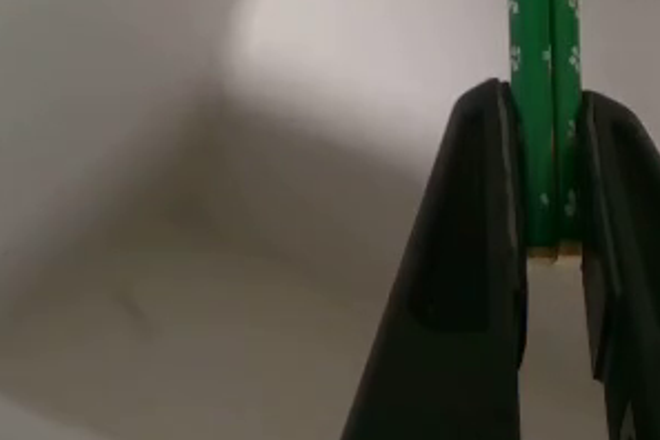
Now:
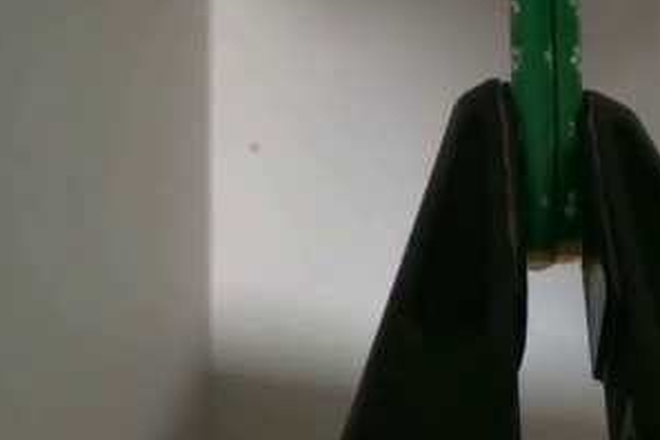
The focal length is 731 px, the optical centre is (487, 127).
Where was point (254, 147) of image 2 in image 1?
out of view
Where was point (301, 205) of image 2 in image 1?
[335, 1]
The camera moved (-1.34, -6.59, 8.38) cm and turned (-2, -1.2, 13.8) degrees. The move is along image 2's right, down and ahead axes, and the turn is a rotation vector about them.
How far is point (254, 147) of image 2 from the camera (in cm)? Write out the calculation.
Same point in image 1: out of view, so can't triangulate
Estimated depth ≈ 19.8 cm
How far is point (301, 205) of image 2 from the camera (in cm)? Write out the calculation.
Same point in image 1: (335, 1)
Lens distortion: small
Corrected for the turn = (335, 1) rotated by (2, 1.2, -13.8) degrees = (321, 14)
Parallax in y = 14 - 205 = -191 px
Pixels from centre = 14 - 127 = -113 px
Depth = (focal length * move down - pixels from centre * move ahead) / parallax = (731 * (-6.59) - (-113) * 8.38) / (-191) = (-4817.29 - (-946.94)) / (-191) = -3870.35 / (-191) = 20.3 cm
